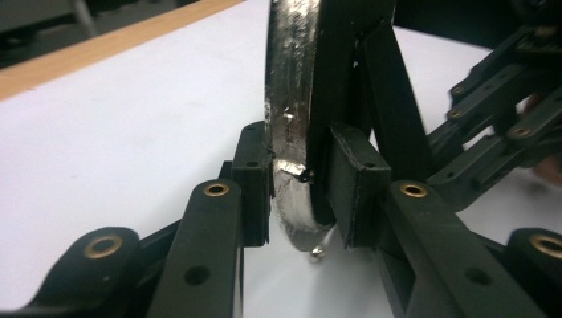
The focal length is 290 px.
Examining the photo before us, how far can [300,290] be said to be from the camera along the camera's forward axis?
0.514ft

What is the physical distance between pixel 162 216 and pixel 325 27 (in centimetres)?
15.3

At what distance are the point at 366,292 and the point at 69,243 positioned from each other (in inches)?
6.76

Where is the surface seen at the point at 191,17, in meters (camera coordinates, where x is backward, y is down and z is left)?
(-0.440, -0.217, 0.136)

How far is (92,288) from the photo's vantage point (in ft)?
0.168

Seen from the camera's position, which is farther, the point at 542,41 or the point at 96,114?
the point at 96,114

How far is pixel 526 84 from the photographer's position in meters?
0.161

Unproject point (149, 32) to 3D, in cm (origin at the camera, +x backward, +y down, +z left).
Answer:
(-39.9, -17.7, 18.3)

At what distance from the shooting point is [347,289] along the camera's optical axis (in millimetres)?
159

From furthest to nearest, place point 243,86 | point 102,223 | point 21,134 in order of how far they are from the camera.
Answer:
point 243,86
point 21,134
point 102,223

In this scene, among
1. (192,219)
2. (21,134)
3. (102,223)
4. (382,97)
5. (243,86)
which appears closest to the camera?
(192,219)

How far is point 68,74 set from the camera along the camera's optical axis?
0.287m

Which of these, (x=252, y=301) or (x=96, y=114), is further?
(x=96, y=114)

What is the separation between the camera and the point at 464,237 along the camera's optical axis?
0.060 metres

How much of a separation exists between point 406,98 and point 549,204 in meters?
0.195

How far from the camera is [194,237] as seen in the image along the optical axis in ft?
0.200

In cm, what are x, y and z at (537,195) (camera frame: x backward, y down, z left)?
(-22.1, 2.9, -20.0)

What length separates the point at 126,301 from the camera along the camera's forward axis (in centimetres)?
5.6

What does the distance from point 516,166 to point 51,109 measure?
333mm

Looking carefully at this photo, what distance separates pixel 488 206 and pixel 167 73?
1.034ft

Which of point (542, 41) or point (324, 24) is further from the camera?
point (542, 41)

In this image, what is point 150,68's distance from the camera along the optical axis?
0.309 metres

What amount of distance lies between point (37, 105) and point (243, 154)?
0.259 meters
